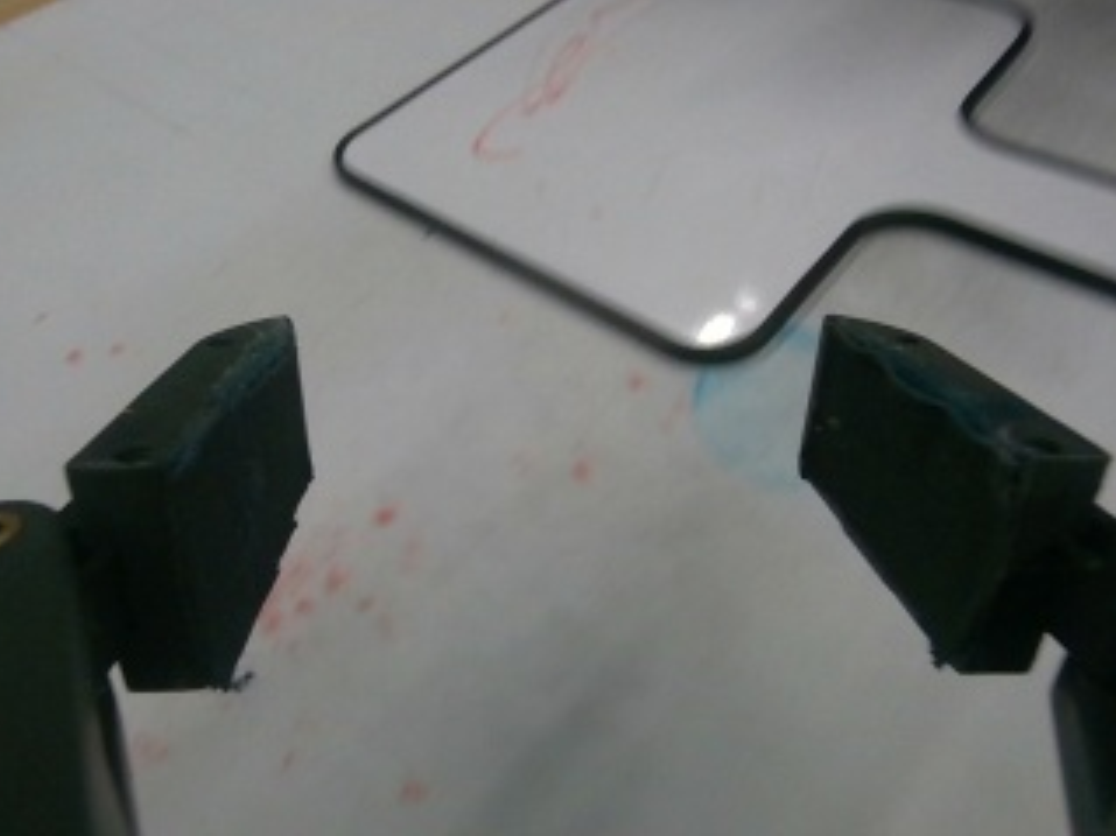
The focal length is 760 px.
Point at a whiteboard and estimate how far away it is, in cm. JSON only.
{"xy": [662, 148], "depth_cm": 23.9}
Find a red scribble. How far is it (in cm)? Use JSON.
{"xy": [540, 96], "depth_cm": 26.4}
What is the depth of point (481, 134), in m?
0.254
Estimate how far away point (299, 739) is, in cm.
14.5
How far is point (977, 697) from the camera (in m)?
0.138
